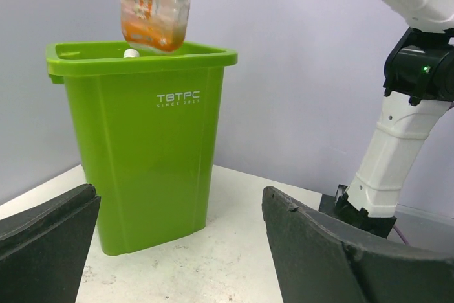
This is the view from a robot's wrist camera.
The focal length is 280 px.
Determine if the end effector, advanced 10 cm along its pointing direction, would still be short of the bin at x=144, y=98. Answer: yes
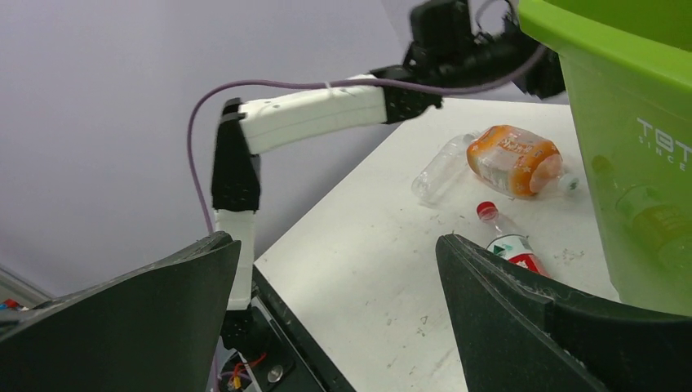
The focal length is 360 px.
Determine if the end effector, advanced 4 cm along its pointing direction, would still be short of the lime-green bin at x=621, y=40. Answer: yes
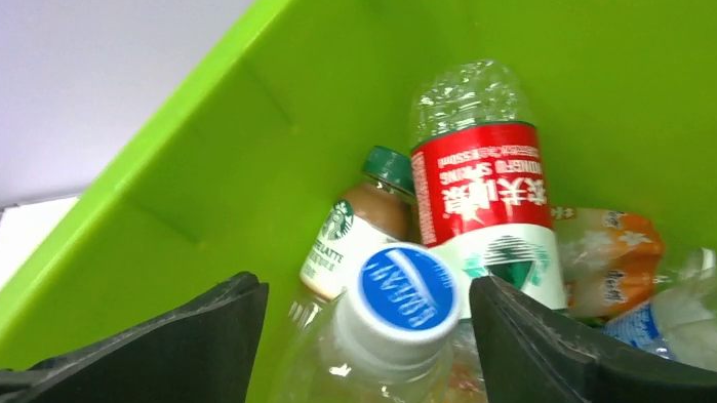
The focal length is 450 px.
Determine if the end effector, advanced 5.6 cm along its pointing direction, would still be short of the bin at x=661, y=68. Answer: yes
